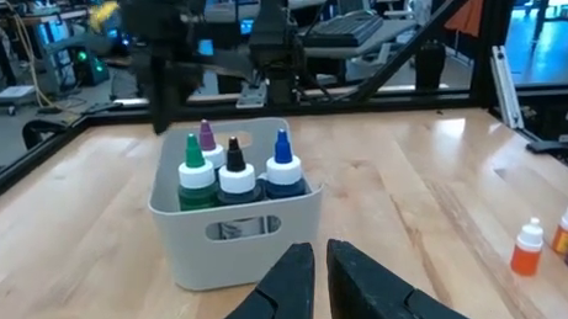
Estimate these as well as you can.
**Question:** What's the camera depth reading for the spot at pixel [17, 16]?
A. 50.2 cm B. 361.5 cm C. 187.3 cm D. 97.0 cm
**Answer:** B.

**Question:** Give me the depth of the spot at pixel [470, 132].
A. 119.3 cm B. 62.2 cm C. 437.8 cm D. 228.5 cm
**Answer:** B.

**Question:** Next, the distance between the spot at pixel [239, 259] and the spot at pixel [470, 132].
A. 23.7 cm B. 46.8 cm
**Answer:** B.

